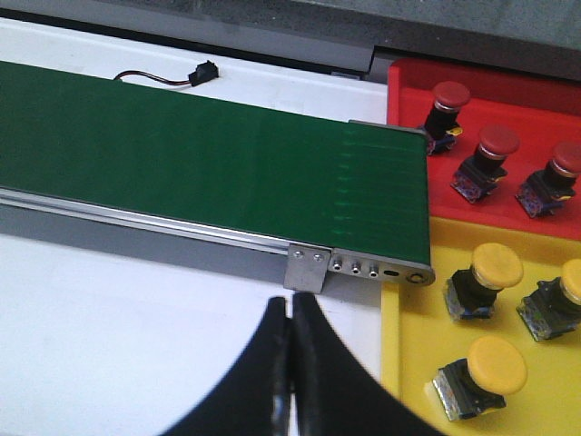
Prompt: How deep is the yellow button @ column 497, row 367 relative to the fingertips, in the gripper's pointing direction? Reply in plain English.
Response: Looking down the gripper's axis, the fingertips are behind the yellow button @ column 497, row 367 by 137 millimetres.

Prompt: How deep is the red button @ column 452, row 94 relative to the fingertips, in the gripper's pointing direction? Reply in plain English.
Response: Looking down the gripper's axis, the fingertips are behind the red button @ column 452, row 94 by 376 millimetres.

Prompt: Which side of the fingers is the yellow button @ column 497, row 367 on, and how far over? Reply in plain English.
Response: Laterally, the yellow button @ column 497, row 367 lies away from the gripper tips by 130 millimetres to the right.

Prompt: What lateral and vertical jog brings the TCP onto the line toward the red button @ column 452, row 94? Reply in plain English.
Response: Lining up the fingers on the red button @ column 452, row 94 means moving them 163 millimetres to the right and 17 millimetres up.

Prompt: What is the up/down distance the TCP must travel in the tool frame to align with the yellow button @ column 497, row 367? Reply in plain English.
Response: Viewed through the wrist-mounted camera, the yellow button @ column 497, row 367 is displaced vertically from the gripper's boresight by 126 millimetres down.

